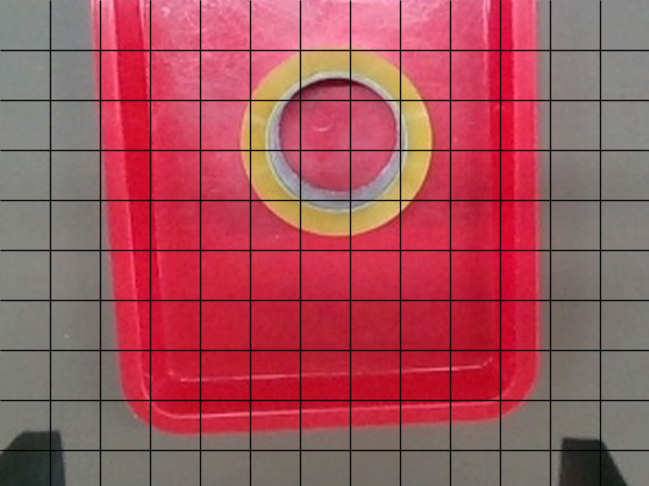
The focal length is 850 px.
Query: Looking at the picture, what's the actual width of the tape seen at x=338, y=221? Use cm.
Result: 11.1
